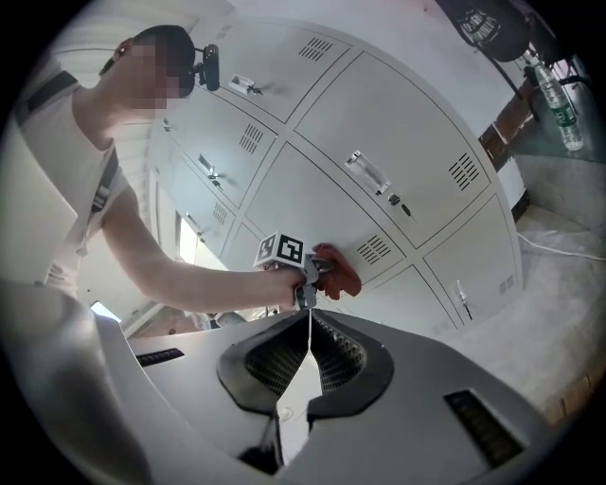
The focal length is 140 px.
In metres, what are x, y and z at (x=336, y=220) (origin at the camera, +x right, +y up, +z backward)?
(0.070, 0.048, -0.317)

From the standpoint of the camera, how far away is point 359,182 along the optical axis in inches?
10.50

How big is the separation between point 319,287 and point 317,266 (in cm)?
5.7

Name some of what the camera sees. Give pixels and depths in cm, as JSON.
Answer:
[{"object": "cloth", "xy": [338, 269], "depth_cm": 34.1}]

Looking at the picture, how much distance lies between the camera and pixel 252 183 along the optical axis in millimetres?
346

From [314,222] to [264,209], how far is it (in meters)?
0.140

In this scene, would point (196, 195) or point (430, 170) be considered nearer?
point (430, 170)

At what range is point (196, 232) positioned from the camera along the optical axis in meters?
0.532

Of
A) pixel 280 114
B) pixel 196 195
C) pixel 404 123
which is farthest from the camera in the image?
pixel 196 195

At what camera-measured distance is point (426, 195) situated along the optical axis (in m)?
0.229

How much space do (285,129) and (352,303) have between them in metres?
0.493

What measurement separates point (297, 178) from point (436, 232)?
0.331 meters

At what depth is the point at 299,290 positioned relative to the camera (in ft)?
0.853

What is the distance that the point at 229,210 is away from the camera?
0.412 metres

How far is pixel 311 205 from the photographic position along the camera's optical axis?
32.2cm

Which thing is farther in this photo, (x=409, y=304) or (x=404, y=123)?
(x=409, y=304)

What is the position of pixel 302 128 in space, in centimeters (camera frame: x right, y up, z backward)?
(-0.7, 23.5, -25.3)

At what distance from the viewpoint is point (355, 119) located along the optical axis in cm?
21.6
